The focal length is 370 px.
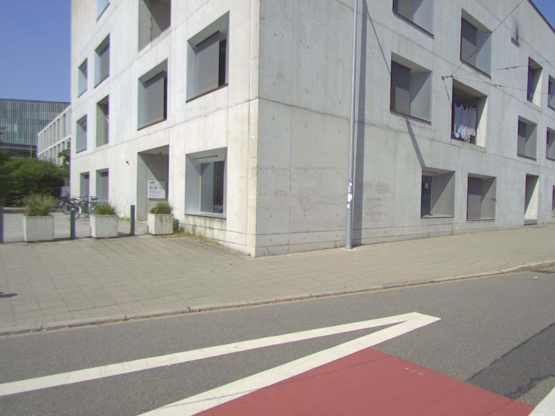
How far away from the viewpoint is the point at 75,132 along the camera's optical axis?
87.2 ft

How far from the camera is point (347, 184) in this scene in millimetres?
11241

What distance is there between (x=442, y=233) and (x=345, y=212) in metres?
5.99

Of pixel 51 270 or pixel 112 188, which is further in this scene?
pixel 112 188

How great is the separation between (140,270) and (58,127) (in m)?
61.4

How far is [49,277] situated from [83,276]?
514 mm

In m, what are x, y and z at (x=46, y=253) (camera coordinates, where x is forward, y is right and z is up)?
(8.66, -5.12, -0.97)

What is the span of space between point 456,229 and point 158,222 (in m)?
12.0

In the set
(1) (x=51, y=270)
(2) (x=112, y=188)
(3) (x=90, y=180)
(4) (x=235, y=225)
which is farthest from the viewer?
(3) (x=90, y=180)

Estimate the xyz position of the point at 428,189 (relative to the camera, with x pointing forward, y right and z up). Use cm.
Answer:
(1665, 696, 82)

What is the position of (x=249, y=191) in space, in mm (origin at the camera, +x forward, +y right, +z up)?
(9528, -705, 401)

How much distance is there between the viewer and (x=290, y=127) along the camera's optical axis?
32.2ft

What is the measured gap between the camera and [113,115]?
19.3 m

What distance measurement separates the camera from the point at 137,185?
16.5 metres

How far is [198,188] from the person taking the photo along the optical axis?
42.0 feet

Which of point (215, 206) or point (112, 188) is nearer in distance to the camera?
point (215, 206)

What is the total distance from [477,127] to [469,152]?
2.43m

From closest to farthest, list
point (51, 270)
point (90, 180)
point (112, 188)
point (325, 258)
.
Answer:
point (51, 270) < point (325, 258) < point (112, 188) < point (90, 180)

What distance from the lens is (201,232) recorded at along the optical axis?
11641 mm

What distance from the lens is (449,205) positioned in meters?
15.6

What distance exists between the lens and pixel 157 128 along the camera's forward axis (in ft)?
47.7

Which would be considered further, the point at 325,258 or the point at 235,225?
the point at 235,225

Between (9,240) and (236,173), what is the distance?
6.23 metres
